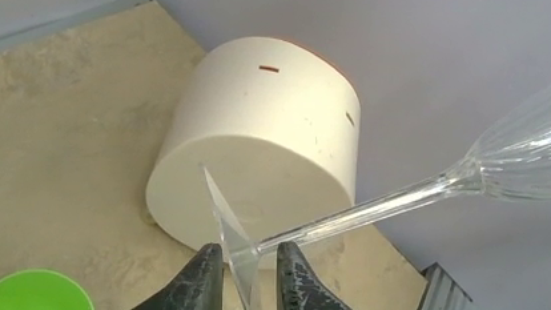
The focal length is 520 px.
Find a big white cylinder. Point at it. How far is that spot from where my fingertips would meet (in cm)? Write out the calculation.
Where the fingertips would meet: at (249, 252), depth ≈ 14.8 cm
Big white cylinder: at (266, 115), depth ≈ 52.6 cm
Ahead = object depth - fingertip depth = 52.6 - 14.8 = 37.8 cm
Right of the fingertips ≈ -0.3 cm
Down from the fingertips ≈ -7.6 cm
Straight-line distance = √(ahead² + right² + down²) = √(37.8² + (-0.3)² + (-7.6)²) = 38.6 cm
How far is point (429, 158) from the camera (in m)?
0.863
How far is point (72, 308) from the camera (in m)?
0.407
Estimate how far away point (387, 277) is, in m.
0.878
